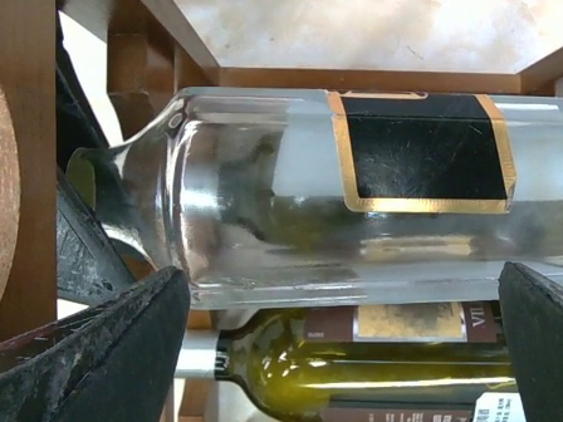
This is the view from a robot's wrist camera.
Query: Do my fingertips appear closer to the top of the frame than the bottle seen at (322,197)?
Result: no
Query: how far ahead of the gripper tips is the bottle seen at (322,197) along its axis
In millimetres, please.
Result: 19 mm
